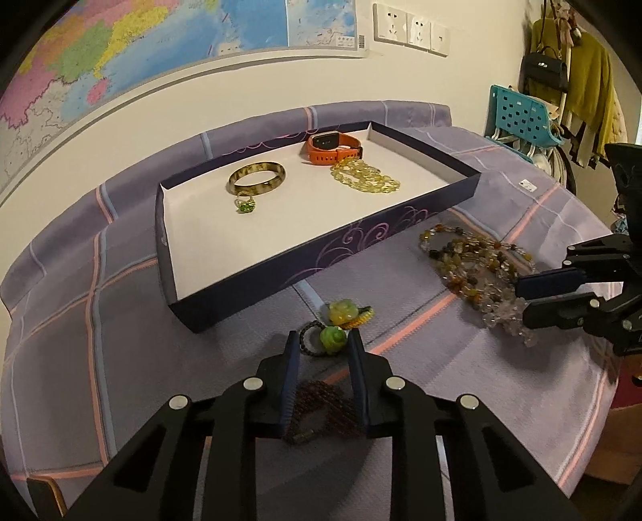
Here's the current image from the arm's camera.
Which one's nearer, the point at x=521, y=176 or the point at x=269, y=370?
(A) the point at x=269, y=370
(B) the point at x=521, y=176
A
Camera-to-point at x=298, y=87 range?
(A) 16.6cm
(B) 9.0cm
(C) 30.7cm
C
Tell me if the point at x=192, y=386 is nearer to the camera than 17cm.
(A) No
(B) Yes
B
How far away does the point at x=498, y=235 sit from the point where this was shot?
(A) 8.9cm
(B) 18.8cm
B
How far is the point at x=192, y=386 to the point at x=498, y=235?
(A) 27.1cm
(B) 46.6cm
A
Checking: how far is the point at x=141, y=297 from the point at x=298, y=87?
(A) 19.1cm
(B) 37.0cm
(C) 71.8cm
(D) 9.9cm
B
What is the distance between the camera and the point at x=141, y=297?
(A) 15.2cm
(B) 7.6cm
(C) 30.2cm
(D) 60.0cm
A
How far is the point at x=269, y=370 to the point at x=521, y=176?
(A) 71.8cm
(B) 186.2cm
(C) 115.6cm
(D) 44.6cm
D
